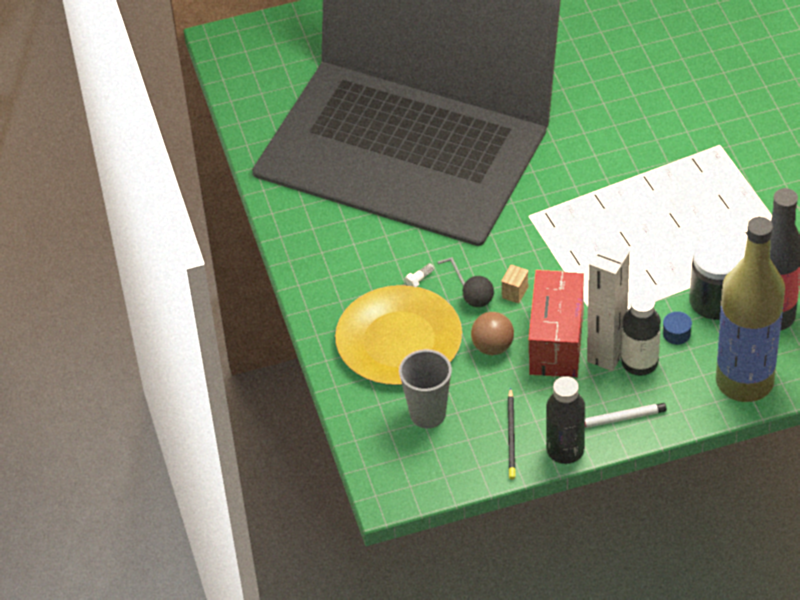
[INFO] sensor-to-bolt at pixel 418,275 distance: 335 cm.
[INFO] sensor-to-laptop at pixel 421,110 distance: 355 cm.
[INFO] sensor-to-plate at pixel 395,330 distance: 331 cm.
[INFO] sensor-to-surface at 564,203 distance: 344 cm.
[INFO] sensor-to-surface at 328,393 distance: 325 cm.
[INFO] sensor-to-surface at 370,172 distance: 348 cm.
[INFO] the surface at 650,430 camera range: 319 cm.
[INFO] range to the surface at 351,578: 406 cm.
